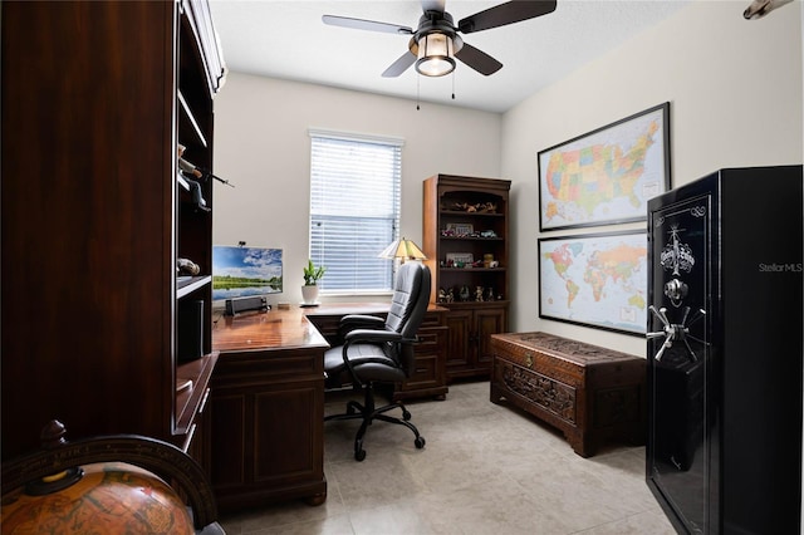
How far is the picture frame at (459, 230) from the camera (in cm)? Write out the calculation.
Edges: (445, 229), (474, 230)
Physical span ~ 31.8 cm
Span in the image = sqrt((474 - 445)**2 + (230 - 229)**2) = 29 px
Focal length ~ 400 px
Depth = focal length * physical span / span in the image = 400 * 31.8 / 29 = 438.6 cm
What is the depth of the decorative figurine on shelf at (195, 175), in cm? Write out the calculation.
Edges: (178, 146), (209, 209)
Physical span ~ 28.7 cm
Span in the image = sqrt((209 - 178)**2 + (209 - 146)**2) = 70 px
Depth = focal length * physical span / span in the image = 400 * 28.7 / 70 = 164.0 cm
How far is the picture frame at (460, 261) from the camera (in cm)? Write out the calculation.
Edges: (445, 259), (473, 260)
Physical span ~ 30.8 cm
Span in the image = sqrt((473 - 445)**2 + (260 - 259)**2) = 28 px
Depth = focal length * physical span / span in the image = 400 * 30.8 / 28 = 440.0 cm
